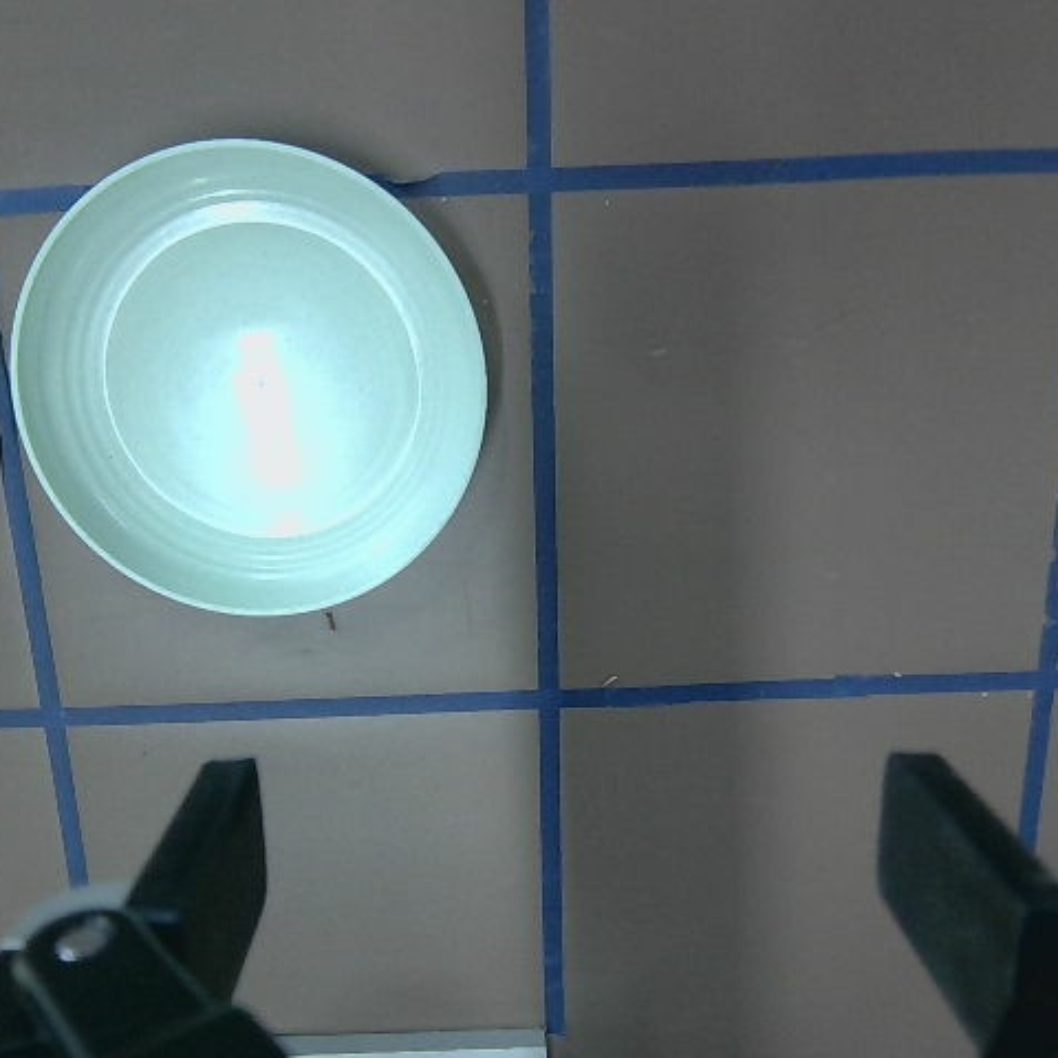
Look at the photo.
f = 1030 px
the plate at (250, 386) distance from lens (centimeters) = 44.5
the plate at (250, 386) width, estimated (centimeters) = 19.5
